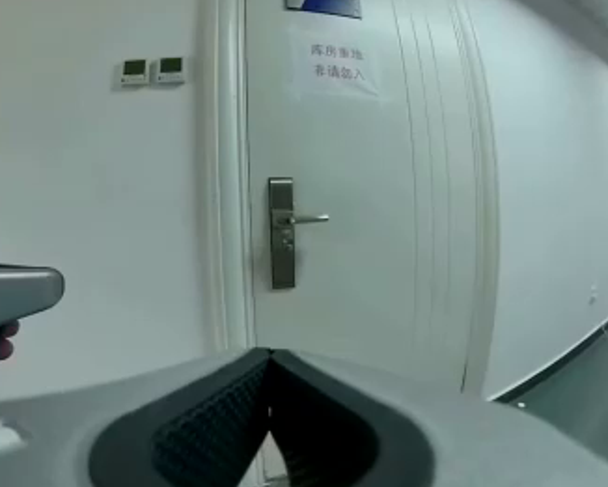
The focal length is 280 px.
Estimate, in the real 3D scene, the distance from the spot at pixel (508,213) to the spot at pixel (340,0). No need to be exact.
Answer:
Around 1082 mm, point to point.
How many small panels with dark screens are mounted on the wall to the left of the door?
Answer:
There are two small panels on the wall.
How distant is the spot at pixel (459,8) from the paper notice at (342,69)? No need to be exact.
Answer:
It comes to 720 mm.
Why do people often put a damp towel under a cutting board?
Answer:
It keeps the board from sliding around while they chop.
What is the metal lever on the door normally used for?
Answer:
It is used to unlatch the door so it can be opened or closed.
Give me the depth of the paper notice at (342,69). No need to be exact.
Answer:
813 mm, roughly.
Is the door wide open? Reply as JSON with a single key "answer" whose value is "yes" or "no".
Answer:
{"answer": "no"}
